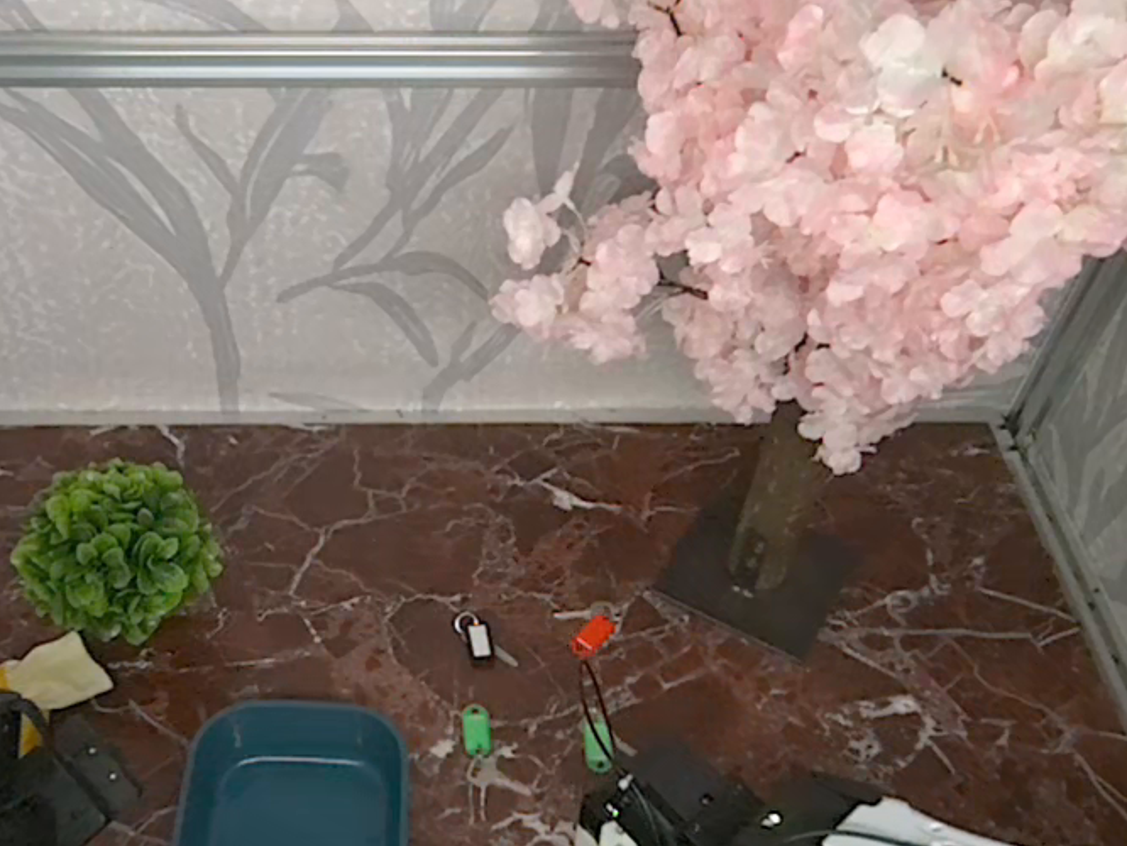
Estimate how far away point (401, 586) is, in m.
1.104
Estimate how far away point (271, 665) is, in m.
1.053
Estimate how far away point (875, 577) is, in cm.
111.3
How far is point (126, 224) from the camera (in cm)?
110.0
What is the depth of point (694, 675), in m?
1.052
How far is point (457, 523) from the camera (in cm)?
115.7
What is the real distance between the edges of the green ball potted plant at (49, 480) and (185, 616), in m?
0.151
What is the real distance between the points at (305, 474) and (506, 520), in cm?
19.9
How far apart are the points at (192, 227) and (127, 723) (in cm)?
43.5
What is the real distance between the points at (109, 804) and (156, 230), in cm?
54.6
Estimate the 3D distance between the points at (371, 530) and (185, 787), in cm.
33.9
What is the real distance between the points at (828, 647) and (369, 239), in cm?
53.7
